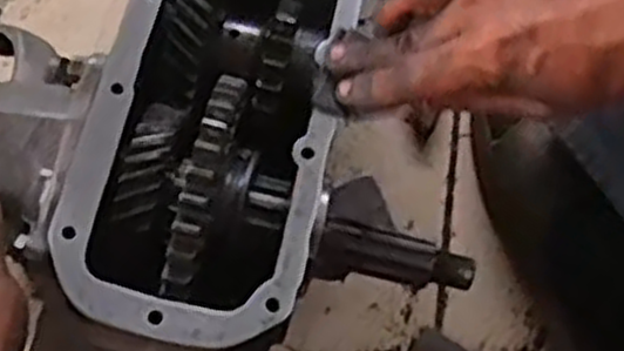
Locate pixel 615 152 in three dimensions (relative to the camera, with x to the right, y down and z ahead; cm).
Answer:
(19.0, -1.5, 59.4)

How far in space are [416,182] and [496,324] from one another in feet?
0.40

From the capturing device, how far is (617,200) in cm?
59.8

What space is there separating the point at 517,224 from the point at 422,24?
0.862ft

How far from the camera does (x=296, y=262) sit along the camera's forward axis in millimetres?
456

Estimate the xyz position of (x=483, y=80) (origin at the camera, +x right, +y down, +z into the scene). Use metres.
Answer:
(0.078, -0.044, 0.427)

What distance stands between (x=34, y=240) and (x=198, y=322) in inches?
3.71

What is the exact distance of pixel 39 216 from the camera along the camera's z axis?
1.492 feet

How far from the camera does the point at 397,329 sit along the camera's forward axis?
2.290 feet

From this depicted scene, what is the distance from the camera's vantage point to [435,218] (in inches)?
28.58

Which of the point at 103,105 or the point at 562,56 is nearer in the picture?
the point at 562,56

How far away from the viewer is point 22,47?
64.1 cm

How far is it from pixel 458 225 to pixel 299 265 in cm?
29.9

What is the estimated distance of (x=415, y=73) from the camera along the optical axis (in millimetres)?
443

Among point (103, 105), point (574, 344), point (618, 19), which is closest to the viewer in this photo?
point (618, 19)

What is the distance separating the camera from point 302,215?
0.47 m

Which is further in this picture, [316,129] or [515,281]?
[515,281]

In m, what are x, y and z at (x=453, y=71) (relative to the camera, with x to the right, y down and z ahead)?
(0.065, -0.048, 0.430)

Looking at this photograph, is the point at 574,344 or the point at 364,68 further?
the point at 574,344

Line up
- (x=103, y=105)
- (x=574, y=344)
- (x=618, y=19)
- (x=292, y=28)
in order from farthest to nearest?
(x=574, y=344)
(x=292, y=28)
(x=103, y=105)
(x=618, y=19)

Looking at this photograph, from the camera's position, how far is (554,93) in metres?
0.42

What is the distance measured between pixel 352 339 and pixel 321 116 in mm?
273

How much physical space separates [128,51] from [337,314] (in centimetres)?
30.5
